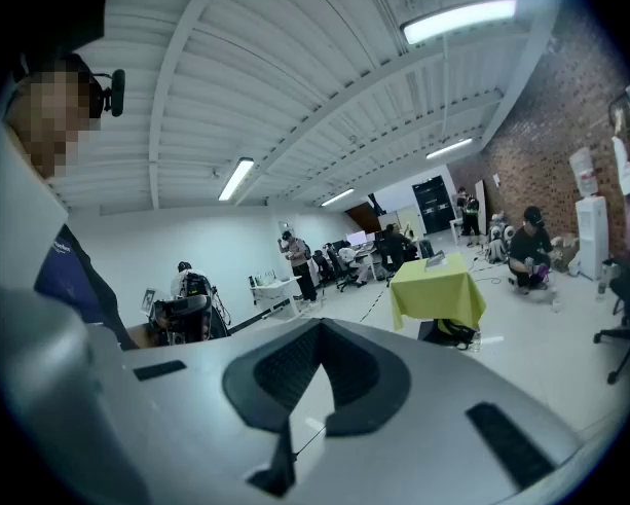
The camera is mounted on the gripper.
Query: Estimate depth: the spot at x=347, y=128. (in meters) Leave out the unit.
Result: 2.08
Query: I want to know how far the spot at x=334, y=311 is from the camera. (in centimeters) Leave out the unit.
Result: 273
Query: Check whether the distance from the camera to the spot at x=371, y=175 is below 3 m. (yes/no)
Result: no
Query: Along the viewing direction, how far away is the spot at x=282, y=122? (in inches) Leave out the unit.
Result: 67
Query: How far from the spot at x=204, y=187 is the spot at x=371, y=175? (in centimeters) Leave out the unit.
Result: 438
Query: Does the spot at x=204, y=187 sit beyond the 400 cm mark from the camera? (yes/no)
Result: no
